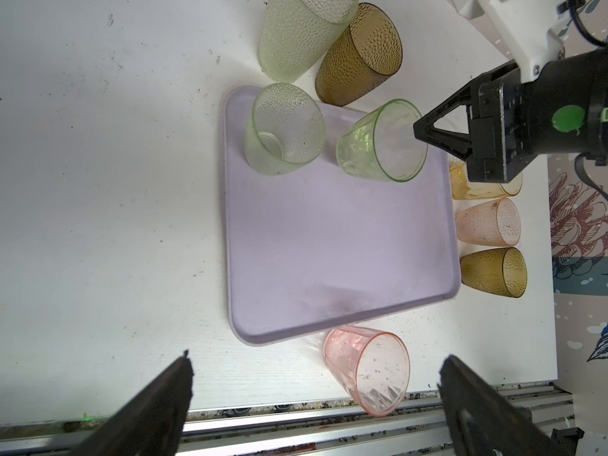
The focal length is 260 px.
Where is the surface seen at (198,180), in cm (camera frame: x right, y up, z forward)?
(-10.9, 4.7, 27.3)

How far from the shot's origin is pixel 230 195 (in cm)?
28.3

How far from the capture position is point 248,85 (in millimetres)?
297

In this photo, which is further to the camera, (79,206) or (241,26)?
(241,26)

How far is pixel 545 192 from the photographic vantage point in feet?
2.071

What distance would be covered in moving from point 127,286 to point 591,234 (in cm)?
93.7

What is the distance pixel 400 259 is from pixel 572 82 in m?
0.271

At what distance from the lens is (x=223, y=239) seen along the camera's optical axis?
27.8 centimetres

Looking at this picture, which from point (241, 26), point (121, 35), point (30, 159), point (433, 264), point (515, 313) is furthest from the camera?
point (515, 313)

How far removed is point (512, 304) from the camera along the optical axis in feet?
1.683

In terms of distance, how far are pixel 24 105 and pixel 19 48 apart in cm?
4.6

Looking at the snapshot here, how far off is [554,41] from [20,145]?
40.1cm

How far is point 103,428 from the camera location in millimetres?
67

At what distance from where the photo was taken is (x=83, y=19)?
0.797 feet

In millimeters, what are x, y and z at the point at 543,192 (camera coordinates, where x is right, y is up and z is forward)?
(615, 87, 628)

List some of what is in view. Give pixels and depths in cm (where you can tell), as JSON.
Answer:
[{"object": "pink glass", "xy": [365, 367]}, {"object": "pale green dotted glass", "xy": [284, 131]}, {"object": "lavender tray", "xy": [338, 244], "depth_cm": 33.7}]

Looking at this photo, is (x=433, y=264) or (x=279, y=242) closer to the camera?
(x=279, y=242)

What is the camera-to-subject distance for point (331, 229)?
13.23 inches
